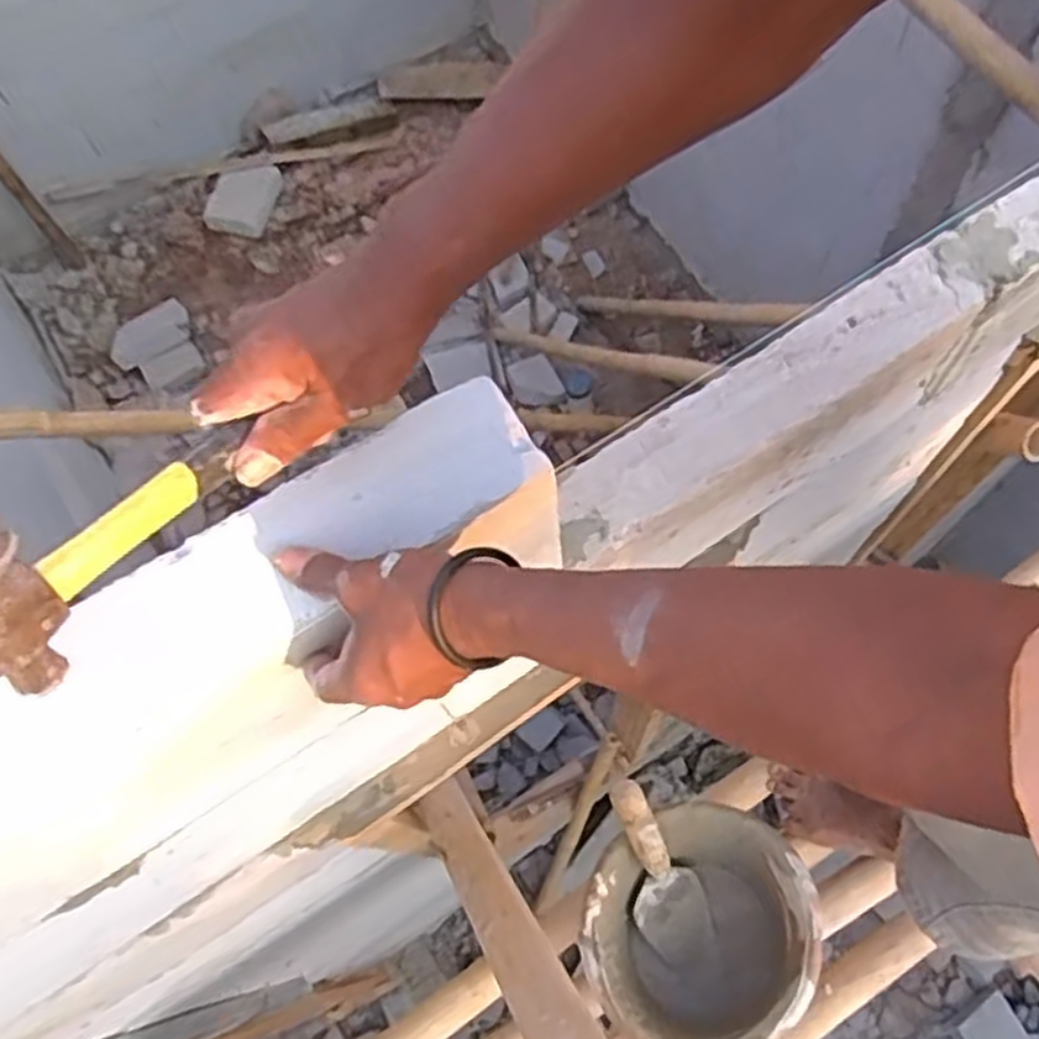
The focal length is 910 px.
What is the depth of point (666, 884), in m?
1.006
